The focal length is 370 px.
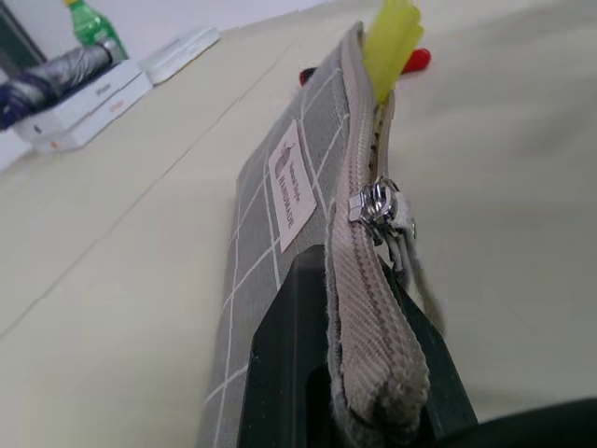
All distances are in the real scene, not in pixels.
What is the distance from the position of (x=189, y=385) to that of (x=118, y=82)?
491mm

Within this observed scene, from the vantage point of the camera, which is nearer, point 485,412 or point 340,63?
point 485,412

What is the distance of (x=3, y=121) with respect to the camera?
0.422 meters

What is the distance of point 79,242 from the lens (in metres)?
0.284

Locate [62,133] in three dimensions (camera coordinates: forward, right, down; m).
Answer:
(0.447, -0.289, -0.113)

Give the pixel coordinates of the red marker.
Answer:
[414, 61]

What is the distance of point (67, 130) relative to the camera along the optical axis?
0.444 m

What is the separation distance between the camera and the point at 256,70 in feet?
1.482

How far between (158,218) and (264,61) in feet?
0.979

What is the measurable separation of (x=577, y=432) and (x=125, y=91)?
58.8 centimetres

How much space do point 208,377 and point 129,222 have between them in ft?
0.559

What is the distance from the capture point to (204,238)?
226 mm

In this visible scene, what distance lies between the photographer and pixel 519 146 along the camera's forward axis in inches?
7.38

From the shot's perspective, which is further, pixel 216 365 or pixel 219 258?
pixel 219 258

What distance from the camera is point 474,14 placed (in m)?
0.345

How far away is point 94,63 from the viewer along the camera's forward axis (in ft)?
1.691

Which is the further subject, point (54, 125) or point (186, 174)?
point (54, 125)

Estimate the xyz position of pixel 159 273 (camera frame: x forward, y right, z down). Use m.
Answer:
(0.216, -0.081, 0.029)
